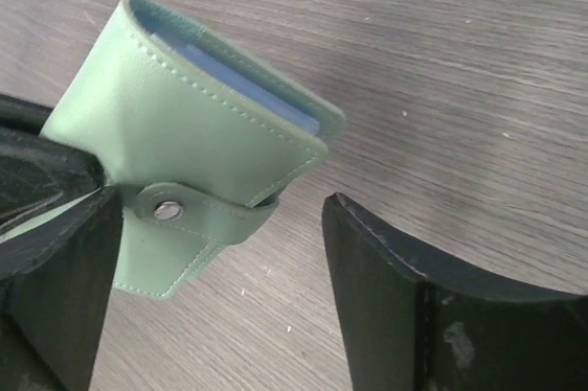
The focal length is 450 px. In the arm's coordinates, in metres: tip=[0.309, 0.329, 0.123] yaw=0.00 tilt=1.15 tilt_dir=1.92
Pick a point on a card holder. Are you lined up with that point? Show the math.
Card holder: at (201, 128)
Where the gripper would land, going straight down: (221, 202)
Error right in the picture ~ 0.011 m (as if seen from straight overhead; perspective puts the point's pixel left of the landing spot)
Error up in the picture ~ 0.020 m
Picture right, in the arm's axes = (cos(yaw), sin(yaw)) = (cos(0.00), sin(0.00)) = (1.000, 0.000)
Picture up, in the arm's axes = (-sin(yaw), cos(yaw)) = (0.000, 1.000)
Move = error right * picture right + error up * picture up = 0.011 * (1.000, 0.000) + 0.020 * (0.000, 1.000) = (0.011, 0.020) m
Goal = tip + move = (0.309, 0.329) + (0.011, 0.020) = (0.320, 0.349) m
Distance to move = sqrt(0.011**2 + 0.020**2) = 0.023 m
Lined up (within 0.02 m)? 0.023 >= 0.02, so no
